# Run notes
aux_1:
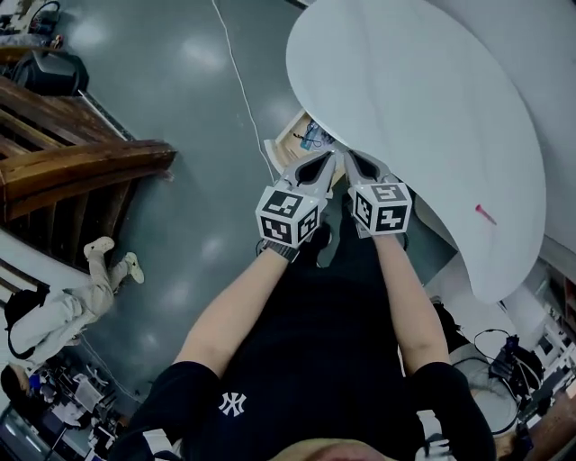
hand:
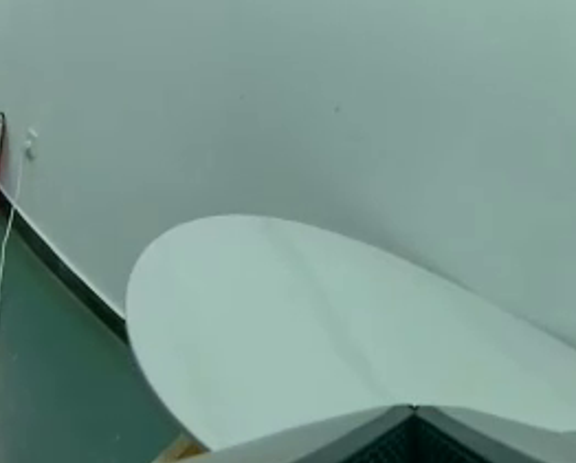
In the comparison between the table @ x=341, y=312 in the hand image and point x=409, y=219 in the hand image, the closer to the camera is the table @ x=341, y=312 in the hand image.
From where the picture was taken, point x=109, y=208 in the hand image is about 111 cm away.
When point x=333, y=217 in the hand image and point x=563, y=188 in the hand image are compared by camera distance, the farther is point x=333, y=217 in the hand image.
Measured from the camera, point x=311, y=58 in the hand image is 73 cm away.
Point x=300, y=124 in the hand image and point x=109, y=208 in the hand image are 72 cm apart.
